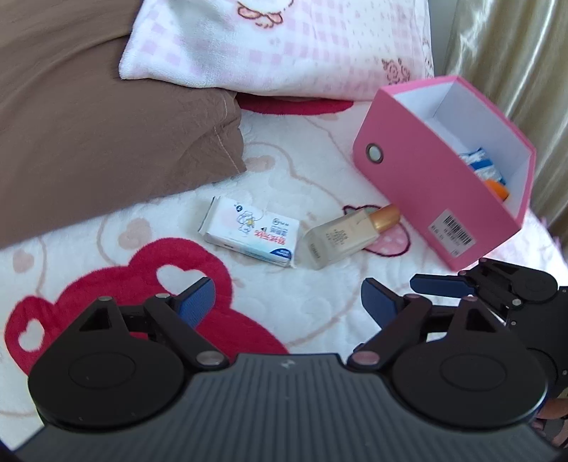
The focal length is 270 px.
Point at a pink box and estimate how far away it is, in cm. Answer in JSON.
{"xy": [417, 124], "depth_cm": 22.3}
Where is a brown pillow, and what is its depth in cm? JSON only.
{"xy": [91, 143], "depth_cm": 17.5}
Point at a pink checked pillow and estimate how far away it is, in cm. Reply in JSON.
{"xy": [330, 48], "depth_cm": 29.0}
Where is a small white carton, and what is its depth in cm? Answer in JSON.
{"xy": [267, 236], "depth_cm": 22.7}
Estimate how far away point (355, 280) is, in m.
0.238
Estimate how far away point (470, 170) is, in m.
0.196
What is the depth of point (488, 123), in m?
0.354
